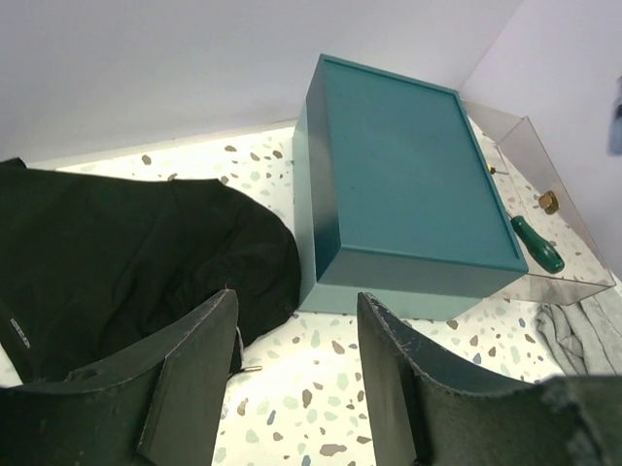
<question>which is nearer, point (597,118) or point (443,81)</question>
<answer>point (597,118)</answer>
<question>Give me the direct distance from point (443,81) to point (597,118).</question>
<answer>325 mm</answer>
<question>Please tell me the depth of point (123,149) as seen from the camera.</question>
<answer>551 mm</answer>
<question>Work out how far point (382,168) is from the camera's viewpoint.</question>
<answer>450 mm</answer>
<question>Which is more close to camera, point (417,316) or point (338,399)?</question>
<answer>point (338,399)</answer>
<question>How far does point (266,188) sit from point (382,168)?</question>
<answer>209 mm</answer>
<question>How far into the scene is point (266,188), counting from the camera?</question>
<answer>589 mm</answer>
